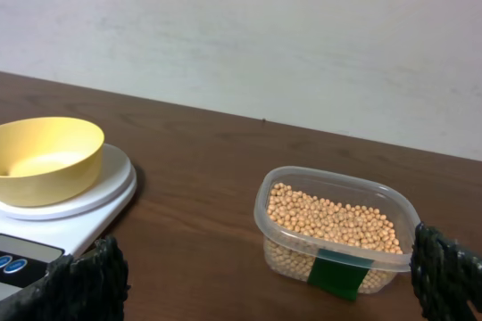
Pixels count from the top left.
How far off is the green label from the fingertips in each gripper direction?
0.070 metres to the right, then 0.136 metres down, then 0.123 metres forward
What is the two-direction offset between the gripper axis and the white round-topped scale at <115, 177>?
0.167 metres to the left, then 0.086 metres down
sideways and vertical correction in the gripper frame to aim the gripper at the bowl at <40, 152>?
0.253 metres to the left, then 0.059 metres down
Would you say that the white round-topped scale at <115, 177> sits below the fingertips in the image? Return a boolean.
false
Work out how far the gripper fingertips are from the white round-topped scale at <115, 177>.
0.288 metres
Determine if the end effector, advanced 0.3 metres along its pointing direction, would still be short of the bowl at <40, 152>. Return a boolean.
false
